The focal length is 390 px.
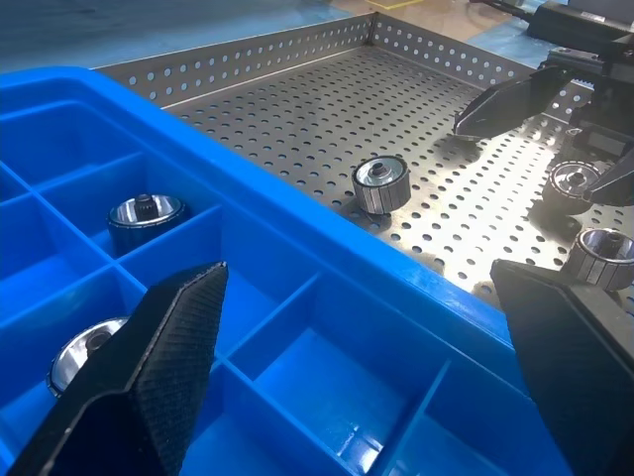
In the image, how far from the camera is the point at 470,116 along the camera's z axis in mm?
212

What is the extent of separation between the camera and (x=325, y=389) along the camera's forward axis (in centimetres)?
15.9

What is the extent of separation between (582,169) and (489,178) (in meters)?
0.065

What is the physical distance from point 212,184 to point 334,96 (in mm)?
257

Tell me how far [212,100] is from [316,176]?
5.51 inches

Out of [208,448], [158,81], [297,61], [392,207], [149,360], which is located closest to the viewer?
[149,360]

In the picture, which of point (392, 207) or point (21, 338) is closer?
point (21, 338)

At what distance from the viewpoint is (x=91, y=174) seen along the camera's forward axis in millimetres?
171

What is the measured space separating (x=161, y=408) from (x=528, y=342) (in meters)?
0.075

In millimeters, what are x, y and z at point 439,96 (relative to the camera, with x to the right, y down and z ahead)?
(135, -162, 424)

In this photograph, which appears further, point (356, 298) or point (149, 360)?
point (356, 298)

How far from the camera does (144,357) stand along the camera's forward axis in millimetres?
61

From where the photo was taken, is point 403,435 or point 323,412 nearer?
point 403,435

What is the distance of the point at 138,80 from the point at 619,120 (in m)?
0.324

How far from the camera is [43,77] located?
179mm

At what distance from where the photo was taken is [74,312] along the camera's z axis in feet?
0.456

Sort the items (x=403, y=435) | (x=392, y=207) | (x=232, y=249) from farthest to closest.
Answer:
(x=392, y=207), (x=232, y=249), (x=403, y=435)

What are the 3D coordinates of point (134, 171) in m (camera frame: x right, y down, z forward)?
(-0.089, -0.035, 0.186)

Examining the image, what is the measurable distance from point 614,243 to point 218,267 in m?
0.239

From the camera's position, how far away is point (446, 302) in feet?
0.406

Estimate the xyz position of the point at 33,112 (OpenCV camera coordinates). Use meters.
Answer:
(-0.135, -0.062, 0.180)

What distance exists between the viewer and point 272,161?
0.941 ft

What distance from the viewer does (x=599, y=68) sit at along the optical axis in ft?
0.666
